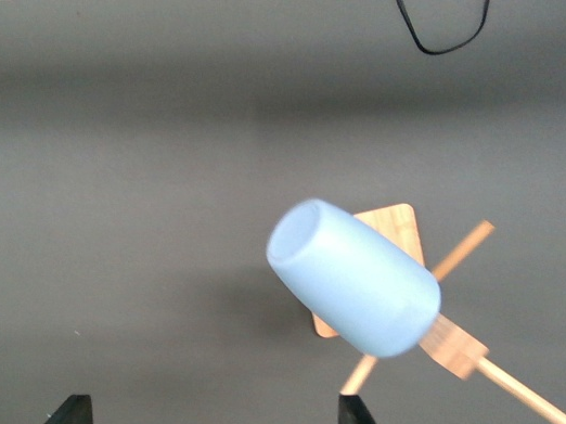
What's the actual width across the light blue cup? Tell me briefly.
To grasp the light blue cup, the gripper must open about 6.7cm.
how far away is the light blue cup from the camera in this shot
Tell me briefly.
The estimated depth of the light blue cup from the camera is 26.0cm.
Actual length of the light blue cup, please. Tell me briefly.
The overall length of the light blue cup works out to 12.2cm.
